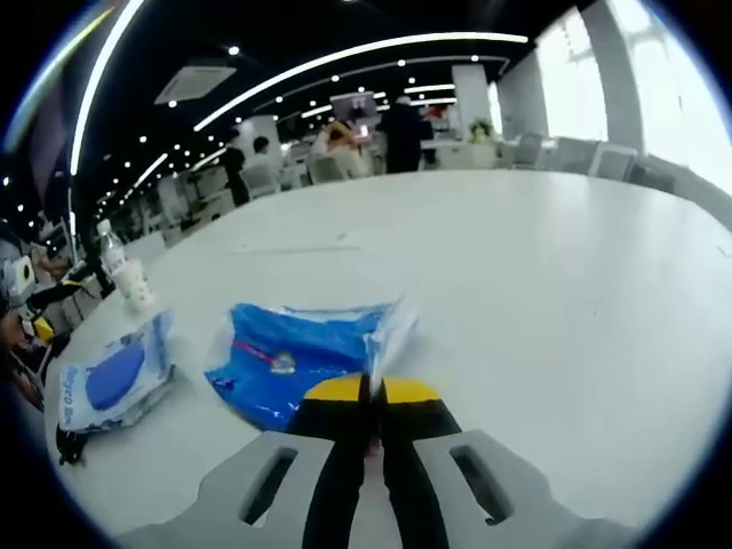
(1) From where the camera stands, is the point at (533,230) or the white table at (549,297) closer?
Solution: The white table at (549,297)
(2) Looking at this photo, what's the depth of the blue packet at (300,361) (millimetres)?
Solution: About 131 millimetres
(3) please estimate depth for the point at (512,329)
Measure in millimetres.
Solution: About 142 millimetres
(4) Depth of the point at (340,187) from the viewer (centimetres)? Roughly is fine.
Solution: About 77 centimetres
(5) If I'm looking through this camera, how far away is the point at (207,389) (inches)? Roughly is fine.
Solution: About 5 inches
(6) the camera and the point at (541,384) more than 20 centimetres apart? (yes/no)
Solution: No
